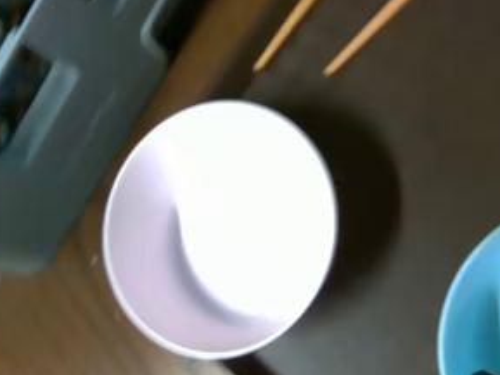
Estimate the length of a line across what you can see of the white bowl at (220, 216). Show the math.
Actual size ≈ 12.1 cm
Edges: (162, 344), (278, 113)
Size in the image = sqrt((278 - 162)^2 + (344 - 113)^2) = 258 px
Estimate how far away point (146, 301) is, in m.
0.28
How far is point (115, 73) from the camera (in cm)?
31.3
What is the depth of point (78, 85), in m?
0.30
